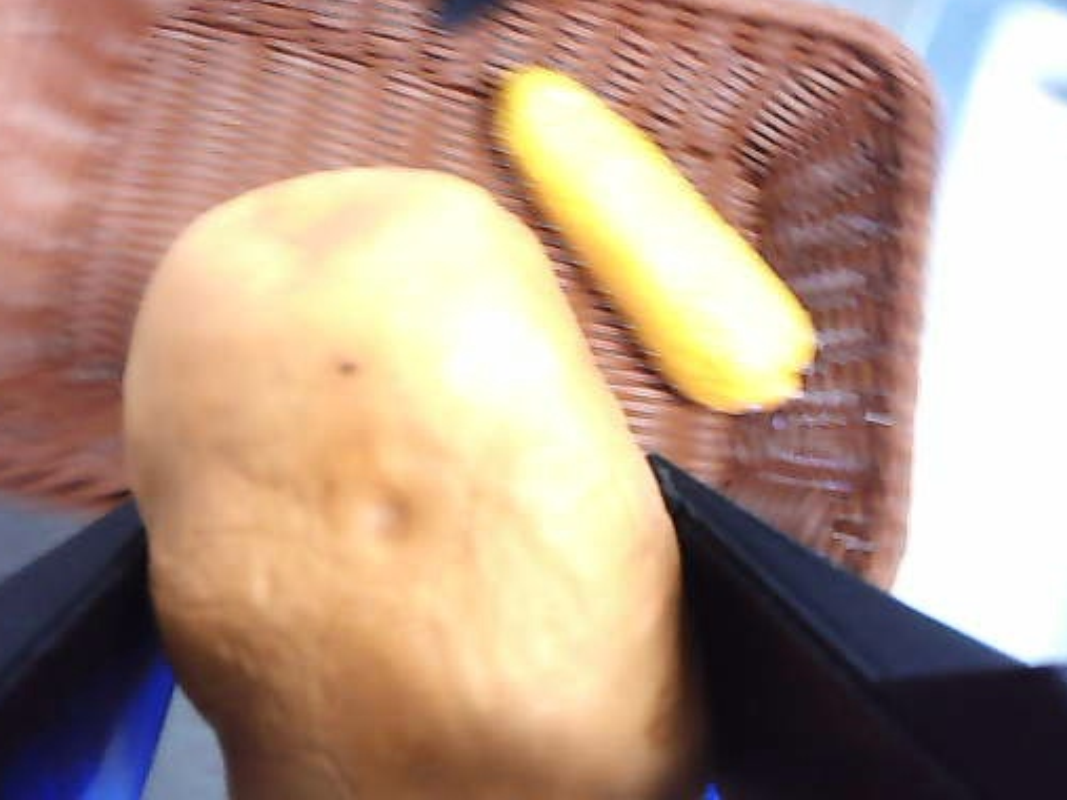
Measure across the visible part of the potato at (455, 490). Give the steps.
Real size ≈ 5.0 cm
Endpoints: (148, 531), (644, 465)
Apparent size = √((644 − 148)² + (531 − 465)²) = 500 px
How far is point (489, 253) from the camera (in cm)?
9.6
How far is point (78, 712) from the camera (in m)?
0.09
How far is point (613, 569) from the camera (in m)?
0.09
